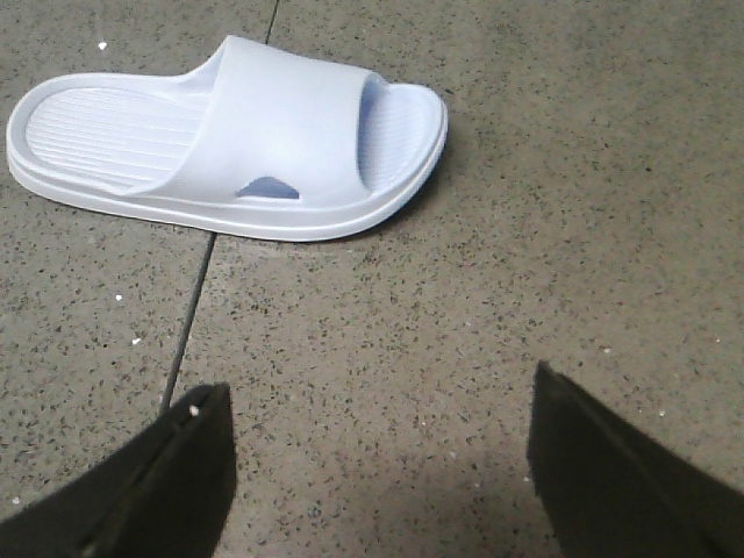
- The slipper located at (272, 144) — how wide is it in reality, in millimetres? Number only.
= 100
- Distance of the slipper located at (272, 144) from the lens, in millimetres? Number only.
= 279
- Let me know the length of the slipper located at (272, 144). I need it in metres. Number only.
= 0.230
